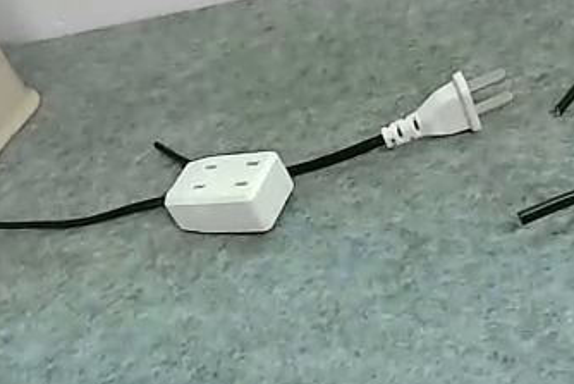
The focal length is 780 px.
How long do you think the white plug at (x=238, y=192) is? It measures roughly 4.9 cm.
